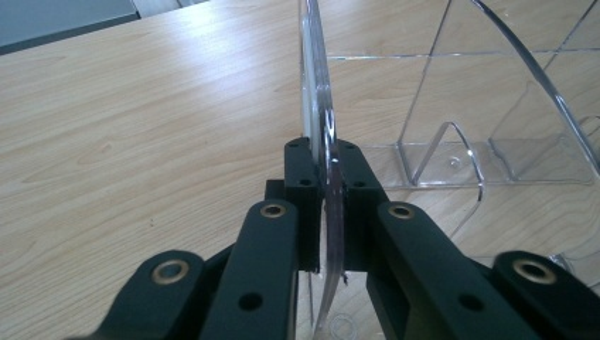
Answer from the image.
1. Quick sanity check: the spot at pixel (205,72) more than 40 cm out from the camera?
No.
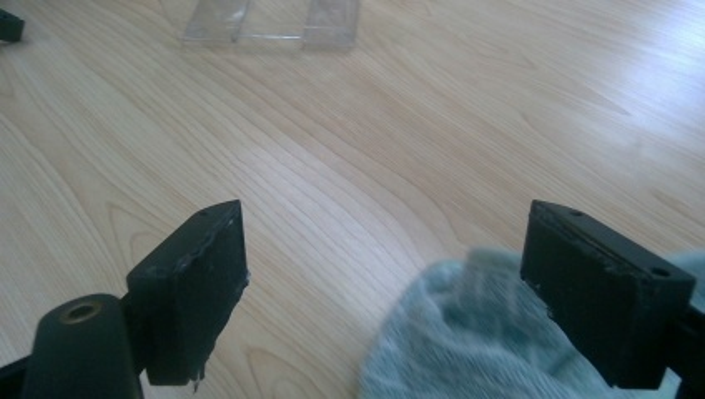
2. Quick sanity check: the spot at pixel (571,253) more than 3 cm out from the camera?
Yes.
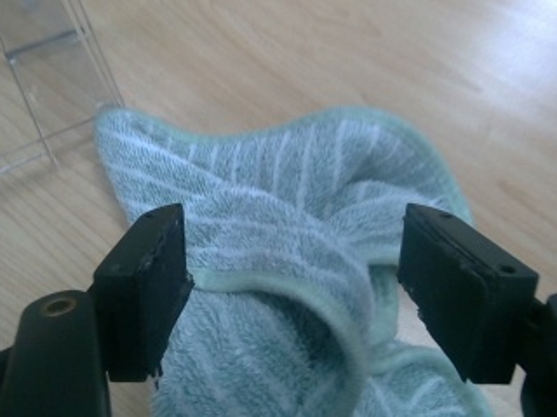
3. Quick sanity check: the spot at pixel (305,72) more than 30 cm out from the camera?
No.
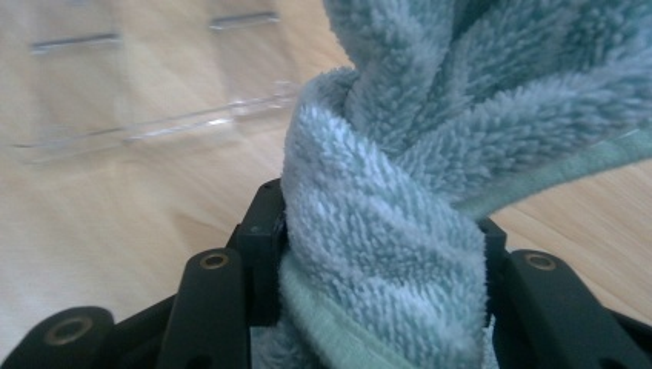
4. Quick sanity check: the bunched pale blue-green terry cloth near (400,191) more than 3 cm out from the camera?
Yes.
